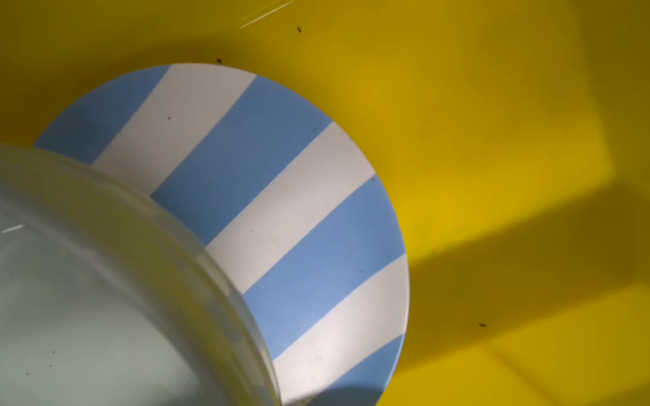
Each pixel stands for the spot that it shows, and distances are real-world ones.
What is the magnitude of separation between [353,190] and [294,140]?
0.113ft

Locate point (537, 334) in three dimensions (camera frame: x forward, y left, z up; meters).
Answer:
(0.217, -0.125, -0.075)

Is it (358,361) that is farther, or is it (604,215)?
(604,215)

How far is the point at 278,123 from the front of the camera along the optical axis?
0.15 metres

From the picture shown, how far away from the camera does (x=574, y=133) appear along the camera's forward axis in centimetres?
21.4

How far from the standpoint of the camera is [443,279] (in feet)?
0.70

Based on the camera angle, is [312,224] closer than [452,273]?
Yes

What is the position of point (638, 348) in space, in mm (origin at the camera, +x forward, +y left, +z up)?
(185, -151, -69)

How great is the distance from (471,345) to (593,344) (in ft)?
0.18

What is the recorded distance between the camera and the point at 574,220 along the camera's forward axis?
21.9 cm

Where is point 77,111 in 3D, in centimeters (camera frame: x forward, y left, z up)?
(13.9, 11.4, 4.0)

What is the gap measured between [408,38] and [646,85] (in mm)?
112

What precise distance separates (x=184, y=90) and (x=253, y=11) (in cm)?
6.5

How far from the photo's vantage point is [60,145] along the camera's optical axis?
0.457 feet

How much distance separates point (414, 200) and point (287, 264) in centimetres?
8.8

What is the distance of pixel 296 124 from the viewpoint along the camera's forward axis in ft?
0.50

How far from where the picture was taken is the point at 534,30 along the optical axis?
0.679 ft

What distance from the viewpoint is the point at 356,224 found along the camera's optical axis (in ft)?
0.53

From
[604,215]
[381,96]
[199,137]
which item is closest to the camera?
[199,137]

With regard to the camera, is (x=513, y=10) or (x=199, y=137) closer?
(x=199, y=137)

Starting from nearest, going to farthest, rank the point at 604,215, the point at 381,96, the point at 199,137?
1. the point at 199,137
2. the point at 381,96
3. the point at 604,215

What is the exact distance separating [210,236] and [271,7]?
12.0cm

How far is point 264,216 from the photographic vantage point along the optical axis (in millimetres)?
157
